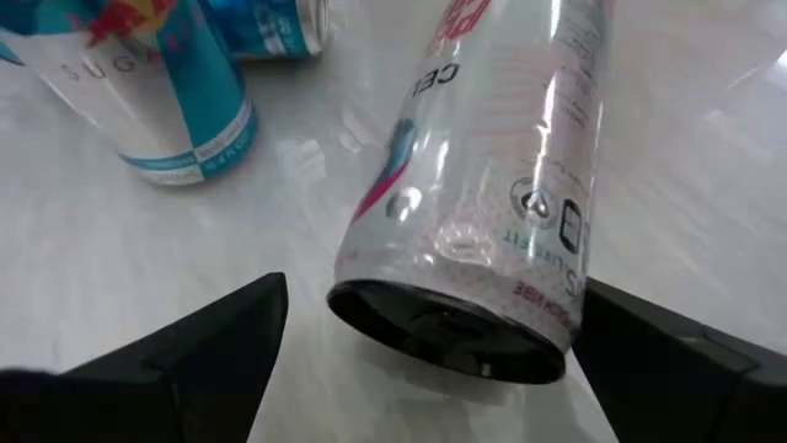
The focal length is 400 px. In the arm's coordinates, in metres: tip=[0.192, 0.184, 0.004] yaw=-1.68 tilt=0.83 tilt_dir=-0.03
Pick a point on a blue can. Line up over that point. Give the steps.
Blue can: at (272, 28)
Spot straight below the gripper: (431, 287)
Gap right in the picture ≈ -0.057 m
Gap up in the picture ≈ 0.102 m
Picture right, in the arm's axes = (cos(yaw), sin(yaw)) = (cos(-1.68), sin(-1.68)) = (-0.109, -0.994)
Picture up, in the arm's axes = (-sin(yaw), cos(yaw)) = (0.994, -0.109)
Move = gap right * picture right + gap up * picture up = -0.057 * (-0.109, -0.994) + 0.102 * (0.994, -0.109) = (0.108, 0.046) m
New position = tip + move = (0.192, 0.184) + (0.108, 0.046) = (0.300, 0.230) m
Length of the move = sqrt(0.108^2 + 0.046^2) = 0.117 m
Already lined up (within 0.02 m)? 0.117 >= 0.02, so no
